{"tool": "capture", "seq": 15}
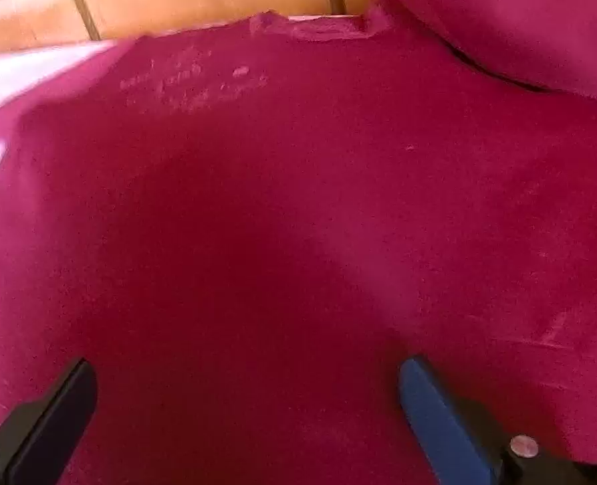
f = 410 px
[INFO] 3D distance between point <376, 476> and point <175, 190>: 5.4 inches
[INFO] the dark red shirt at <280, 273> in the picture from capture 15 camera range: 5.4 inches
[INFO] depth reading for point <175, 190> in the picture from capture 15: 6.9 inches
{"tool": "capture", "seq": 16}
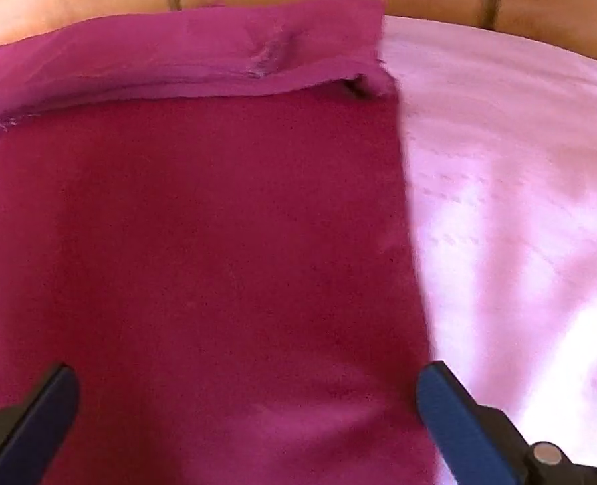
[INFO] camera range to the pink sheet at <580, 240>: 6.6 inches
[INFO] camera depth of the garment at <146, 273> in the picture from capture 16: 6.1 inches
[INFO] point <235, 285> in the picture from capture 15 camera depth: 5.3 inches
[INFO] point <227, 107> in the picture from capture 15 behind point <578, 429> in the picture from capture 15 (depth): 5.2 inches
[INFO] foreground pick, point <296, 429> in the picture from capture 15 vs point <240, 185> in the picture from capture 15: point <296, 429> in the picture from capture 15
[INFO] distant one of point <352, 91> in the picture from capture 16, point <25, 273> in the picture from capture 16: point <352, 91> in the picture from capture 16
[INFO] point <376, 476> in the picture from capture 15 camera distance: 3.5 inches
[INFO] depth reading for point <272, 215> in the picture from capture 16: 6.8 inches
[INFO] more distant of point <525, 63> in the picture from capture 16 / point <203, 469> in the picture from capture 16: point <525, 63> in the picture from capture 16
